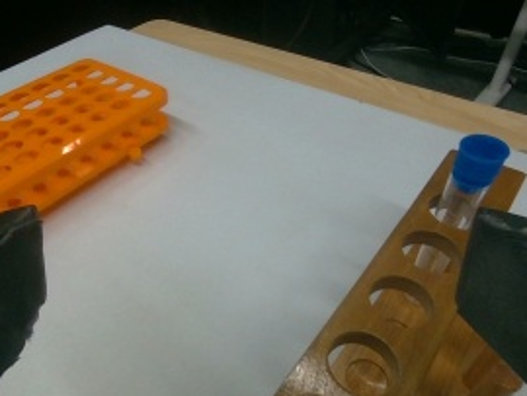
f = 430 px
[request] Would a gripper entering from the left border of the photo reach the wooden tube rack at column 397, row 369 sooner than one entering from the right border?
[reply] no
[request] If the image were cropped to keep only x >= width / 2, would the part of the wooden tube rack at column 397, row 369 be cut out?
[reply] no
